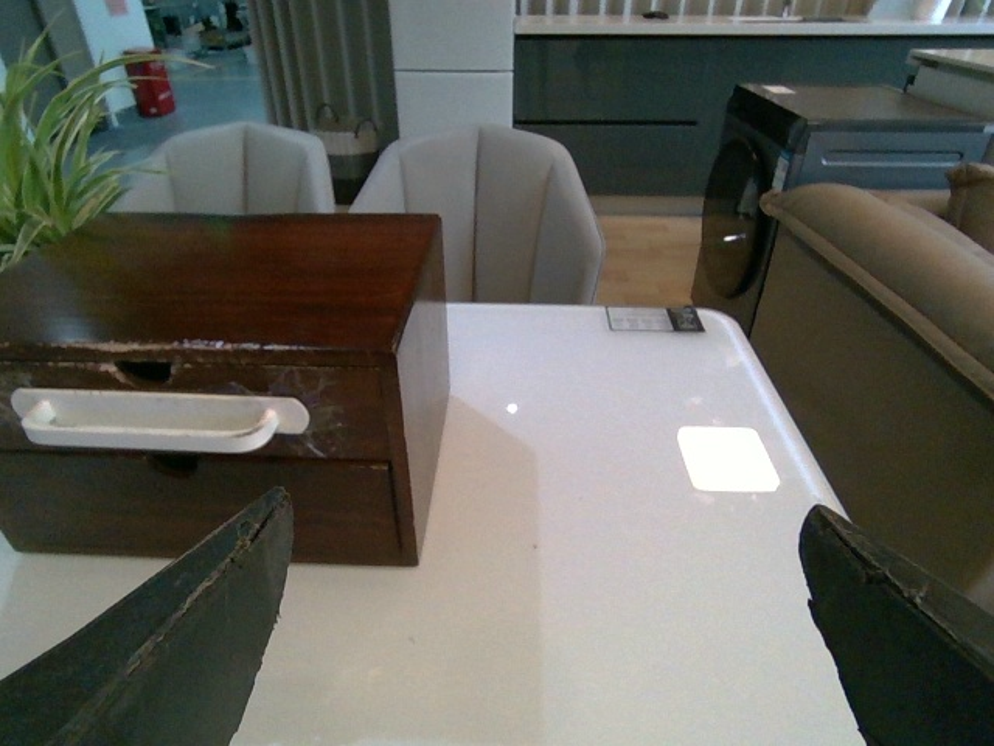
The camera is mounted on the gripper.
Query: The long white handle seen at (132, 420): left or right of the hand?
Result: left
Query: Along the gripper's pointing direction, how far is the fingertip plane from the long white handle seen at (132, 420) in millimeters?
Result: 277 mm
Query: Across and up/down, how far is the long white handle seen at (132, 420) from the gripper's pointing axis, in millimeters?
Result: left by 261 mm / down by 167 mm
